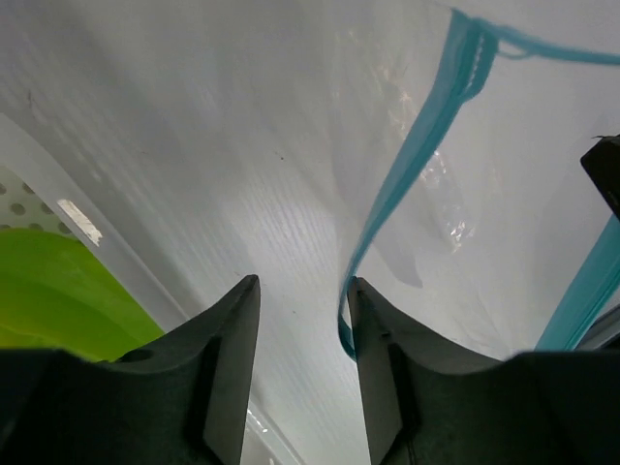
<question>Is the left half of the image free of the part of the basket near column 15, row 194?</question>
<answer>no</answer>
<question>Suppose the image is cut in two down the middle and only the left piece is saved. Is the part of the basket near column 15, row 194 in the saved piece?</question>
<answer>yes</answer>
